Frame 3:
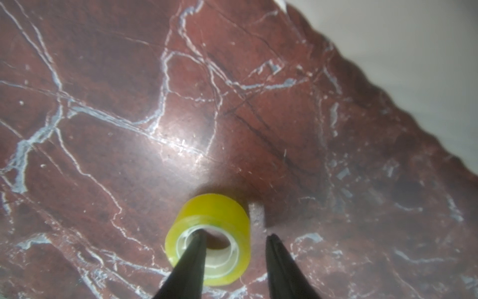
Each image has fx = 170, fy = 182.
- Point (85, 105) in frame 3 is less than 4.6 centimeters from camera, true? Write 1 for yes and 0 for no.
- 0
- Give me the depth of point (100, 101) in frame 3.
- 9.0 centimeters
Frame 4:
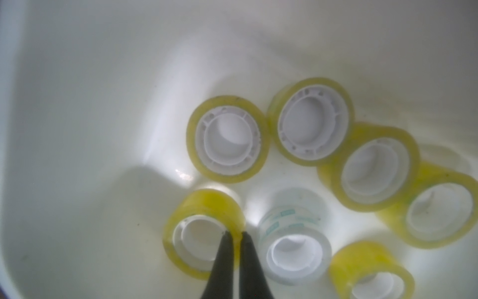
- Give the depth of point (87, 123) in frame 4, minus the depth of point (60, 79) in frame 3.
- 2.1 centimeters
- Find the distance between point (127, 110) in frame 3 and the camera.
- 9.0 centimeters
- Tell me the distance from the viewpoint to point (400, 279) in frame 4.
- 11.5 centimeters
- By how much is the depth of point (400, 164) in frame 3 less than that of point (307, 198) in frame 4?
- 2.9 centimeters
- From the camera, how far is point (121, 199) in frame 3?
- 10.8 centimeters
